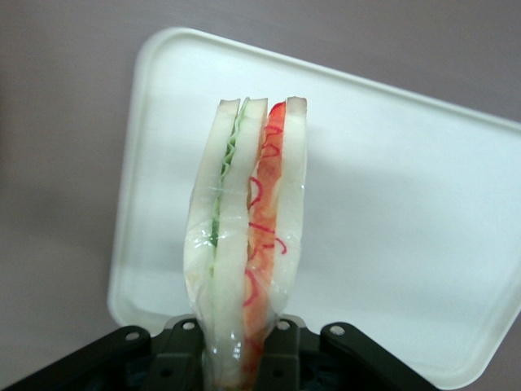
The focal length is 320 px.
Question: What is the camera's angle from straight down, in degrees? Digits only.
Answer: 17

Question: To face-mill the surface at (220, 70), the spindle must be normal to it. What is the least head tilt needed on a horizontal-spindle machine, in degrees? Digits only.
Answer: 90

